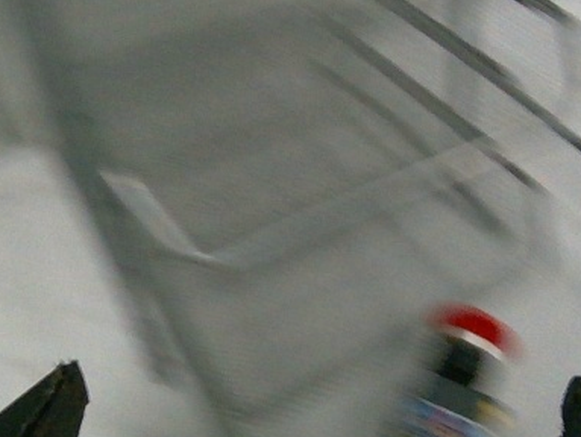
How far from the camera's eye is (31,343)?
15.08 inches

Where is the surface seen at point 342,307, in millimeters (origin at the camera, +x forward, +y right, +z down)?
(405, 34, 59)

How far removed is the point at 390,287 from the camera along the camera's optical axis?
16.28 inches

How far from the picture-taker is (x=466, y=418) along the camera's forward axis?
0.842ft

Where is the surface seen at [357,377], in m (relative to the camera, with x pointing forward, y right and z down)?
(0.369, 0.041, 0.097)

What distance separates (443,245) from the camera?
43.2 cm

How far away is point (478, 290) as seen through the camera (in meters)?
0.410

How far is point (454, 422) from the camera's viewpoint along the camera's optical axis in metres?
0.258

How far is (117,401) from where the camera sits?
0.358 m

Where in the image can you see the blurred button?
(455, 395)

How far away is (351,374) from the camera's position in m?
0.371
